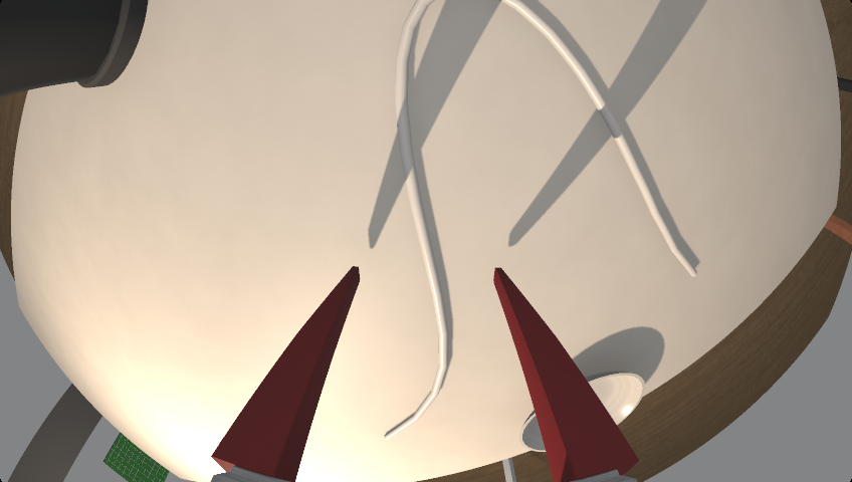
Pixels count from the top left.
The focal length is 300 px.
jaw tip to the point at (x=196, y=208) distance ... 0.153 meters
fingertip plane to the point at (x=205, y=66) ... 0.007 meters
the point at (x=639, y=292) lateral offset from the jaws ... right: 0.158 meters
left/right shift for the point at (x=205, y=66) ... left: 0.125 meters
